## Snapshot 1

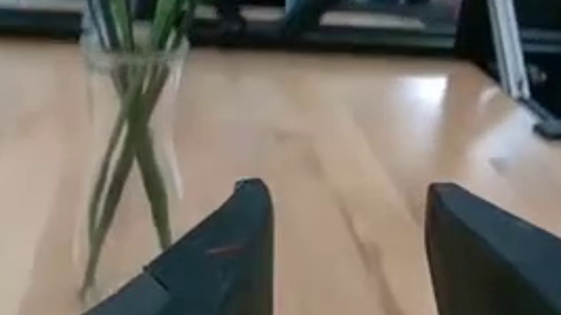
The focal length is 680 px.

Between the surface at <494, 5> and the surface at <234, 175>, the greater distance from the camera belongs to the surface at <494, 5>.
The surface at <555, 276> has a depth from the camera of 7 cm.
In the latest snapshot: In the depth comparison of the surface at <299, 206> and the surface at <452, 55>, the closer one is the surface at <299, 206>.
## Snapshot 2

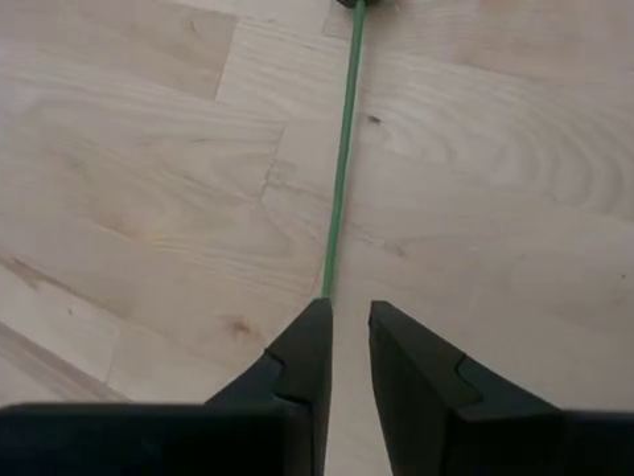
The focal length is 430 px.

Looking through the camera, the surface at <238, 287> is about 24 cm away.
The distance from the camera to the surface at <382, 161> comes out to 21 cm.
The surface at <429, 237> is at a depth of 21 cm.
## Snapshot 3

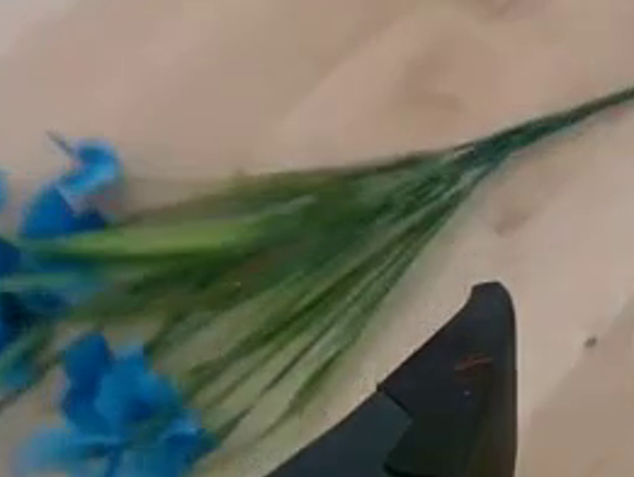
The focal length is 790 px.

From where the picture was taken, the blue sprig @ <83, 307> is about 29 cm away.
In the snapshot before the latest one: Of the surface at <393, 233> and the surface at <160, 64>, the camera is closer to the surface at <393, 233>.
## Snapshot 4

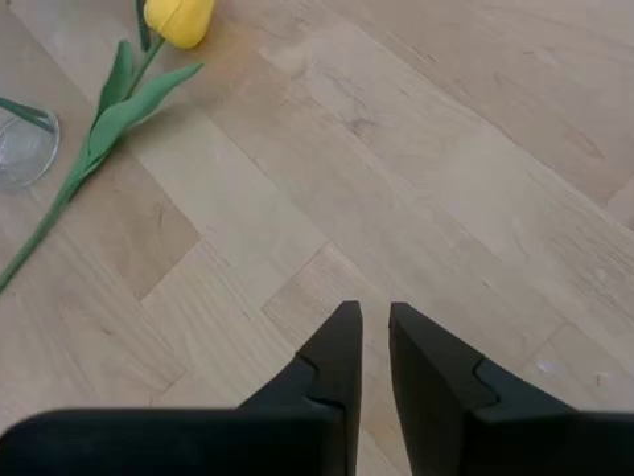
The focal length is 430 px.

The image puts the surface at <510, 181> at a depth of 20 cm.
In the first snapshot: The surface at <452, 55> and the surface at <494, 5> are 9 cm apart.
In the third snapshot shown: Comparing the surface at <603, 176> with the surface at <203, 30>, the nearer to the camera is the surface at <603, 176>.
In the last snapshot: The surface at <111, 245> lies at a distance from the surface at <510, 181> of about 21 cm.
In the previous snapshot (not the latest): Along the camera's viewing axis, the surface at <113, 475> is 23 cm out.
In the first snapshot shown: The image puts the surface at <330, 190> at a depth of 49 cm.
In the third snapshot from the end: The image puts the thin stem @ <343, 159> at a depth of 22 cm.
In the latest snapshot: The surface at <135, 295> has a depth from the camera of 23 cm.
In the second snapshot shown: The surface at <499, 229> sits 20 cm from the camera.
